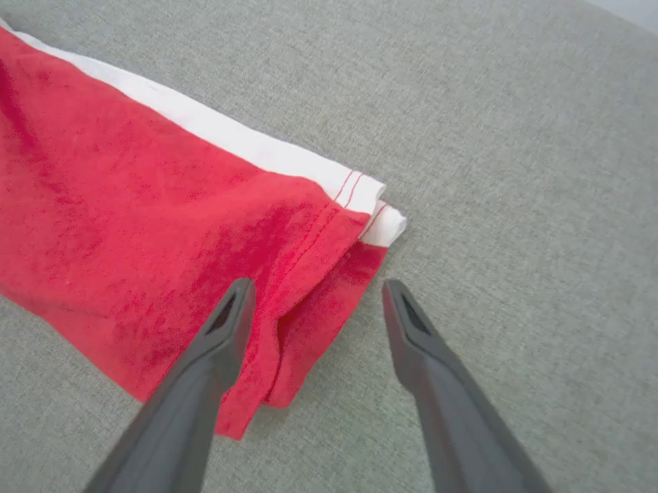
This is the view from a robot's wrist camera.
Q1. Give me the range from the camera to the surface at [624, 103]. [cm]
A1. 20.2 cm

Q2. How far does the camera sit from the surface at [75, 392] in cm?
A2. 14.2 cm

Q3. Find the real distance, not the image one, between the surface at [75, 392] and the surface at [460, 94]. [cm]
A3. 24.5 cm

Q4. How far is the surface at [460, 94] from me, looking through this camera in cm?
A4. 19.3 cm

